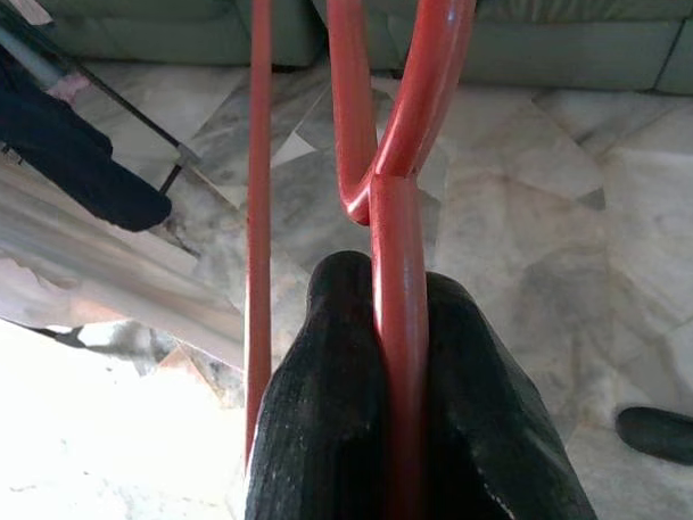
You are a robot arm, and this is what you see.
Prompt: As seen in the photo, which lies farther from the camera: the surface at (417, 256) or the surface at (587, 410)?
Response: surface at (587, 410)

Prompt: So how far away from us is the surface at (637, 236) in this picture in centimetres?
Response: 84.5

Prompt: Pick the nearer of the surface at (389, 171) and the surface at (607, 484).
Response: surface at (389, 171)

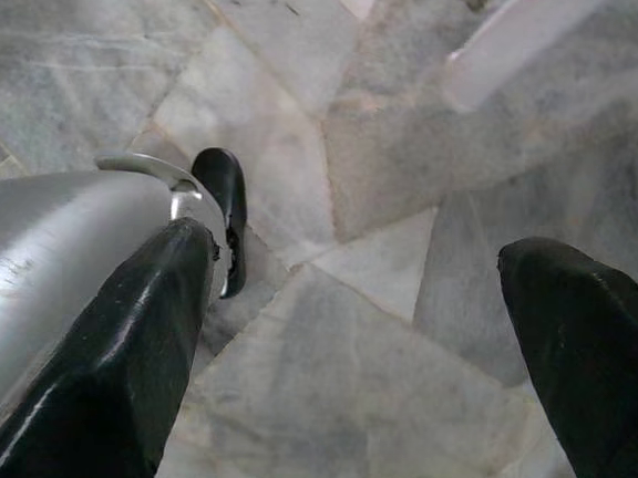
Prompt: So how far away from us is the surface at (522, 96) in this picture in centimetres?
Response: 60.9

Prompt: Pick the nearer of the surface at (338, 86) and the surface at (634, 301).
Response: surface at (634, 301)

